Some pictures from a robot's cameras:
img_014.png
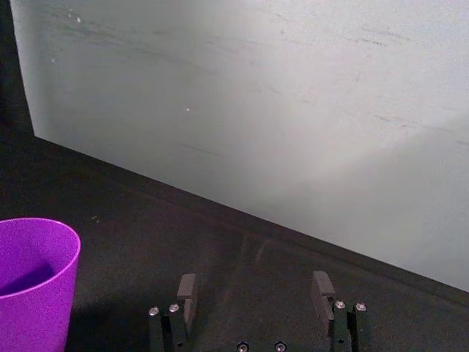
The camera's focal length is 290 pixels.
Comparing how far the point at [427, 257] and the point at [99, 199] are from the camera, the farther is the point at [427, 257].
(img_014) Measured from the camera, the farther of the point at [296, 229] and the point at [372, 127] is the point at [296, 229].
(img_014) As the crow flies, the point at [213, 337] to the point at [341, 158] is 19.9 inches.
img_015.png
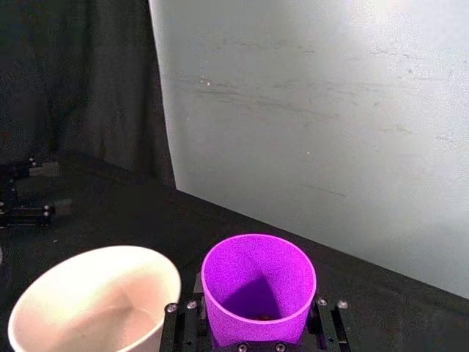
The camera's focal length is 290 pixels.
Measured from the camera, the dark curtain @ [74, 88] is 31.9 inches away.
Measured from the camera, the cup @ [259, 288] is 6.4 inches away.
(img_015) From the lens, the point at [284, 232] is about 18.5 inches away.
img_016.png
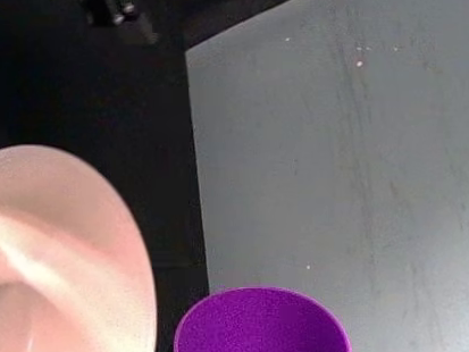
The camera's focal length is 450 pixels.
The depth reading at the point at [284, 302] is 6.1 inches.
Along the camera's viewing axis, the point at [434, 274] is 26.0 inches out.
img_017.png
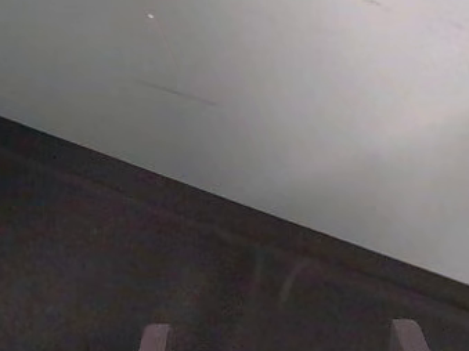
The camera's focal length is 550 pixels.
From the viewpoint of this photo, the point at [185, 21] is 26.8 inches away.
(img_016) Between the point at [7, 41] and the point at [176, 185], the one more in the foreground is the point at [7, 41].
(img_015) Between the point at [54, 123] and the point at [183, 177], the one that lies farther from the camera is the point at [183, 177].
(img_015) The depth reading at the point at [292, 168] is 30.4 inches.
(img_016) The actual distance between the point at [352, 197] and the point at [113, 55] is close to 18.3 inches.
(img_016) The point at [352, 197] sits 28.7 inches from the camera.
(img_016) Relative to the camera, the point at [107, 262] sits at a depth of 9.3 inches.
